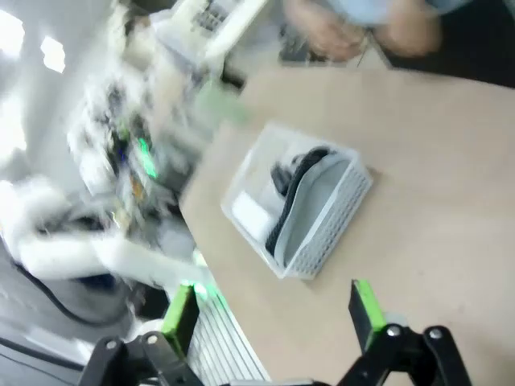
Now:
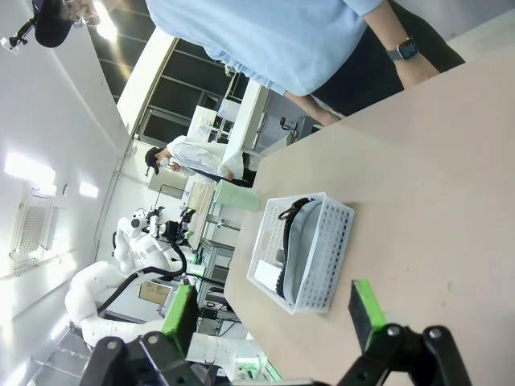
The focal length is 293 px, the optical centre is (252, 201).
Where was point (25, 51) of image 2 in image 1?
out of view
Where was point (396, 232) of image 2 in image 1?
[417, 224]
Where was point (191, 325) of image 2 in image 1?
on the gripper
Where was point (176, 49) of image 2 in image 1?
out of view
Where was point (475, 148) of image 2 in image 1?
out of view
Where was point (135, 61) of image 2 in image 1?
out of view
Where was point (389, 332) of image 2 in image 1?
on the gripper
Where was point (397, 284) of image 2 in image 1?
[405, 281]
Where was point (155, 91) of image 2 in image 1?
out of view
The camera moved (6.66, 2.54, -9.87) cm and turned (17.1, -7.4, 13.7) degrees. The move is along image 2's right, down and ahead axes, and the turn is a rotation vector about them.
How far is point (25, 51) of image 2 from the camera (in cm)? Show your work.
In image 1: out of view, so can't triangulate
Depth by eye ≈ 184.4 cm
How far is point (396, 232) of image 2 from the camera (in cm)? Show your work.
In image 1: (417, 224)
Lens distortion: too large to triangulate
Depth by eye ≈ 41.6 cm
